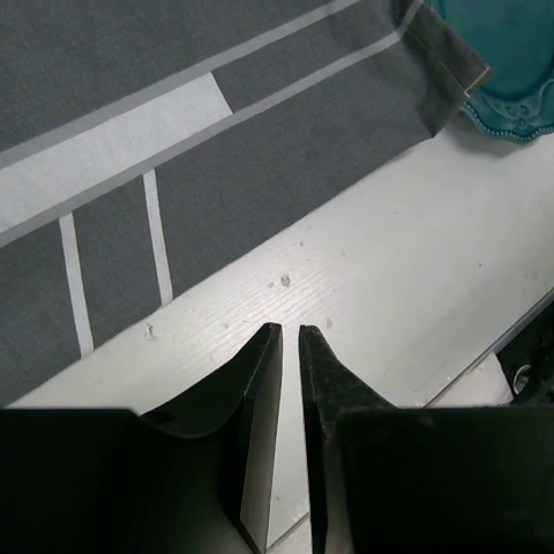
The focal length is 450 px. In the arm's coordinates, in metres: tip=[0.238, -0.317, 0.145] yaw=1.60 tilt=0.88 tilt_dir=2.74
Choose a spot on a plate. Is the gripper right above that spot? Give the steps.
Plate: at (541, 46)
Going straight down, the gripper lands at: (194, 289)
Gap right in the image ~ 0.285 m
Gap up in the image ~ 0.183 m
Image right, in the arm's axes = (cos(yaw), sin(yaw)) = (cos(1.60), sin(1.60)) = (-0.029, 1.000)
Image up, in the arm's axes = (-sin(yaw), cos(yaw)) = (-1.000, -0.029)
Move = gap right * image right + gap up * image up = 0.285 * (-0.029, 1.000) + 0.183 * (-1.000, -0.029) = (-0.191, 0.280) m
Goal = tip + move = (0.238, -0.317) + (-0.191, 0.280) = (0.047, -0.037) m
Distance to move = sqrt((-0.191)**2 + 0.280**2) = 0.339 m
Lined up (within 0.02 m)? 0.339 >= 0.02, so no
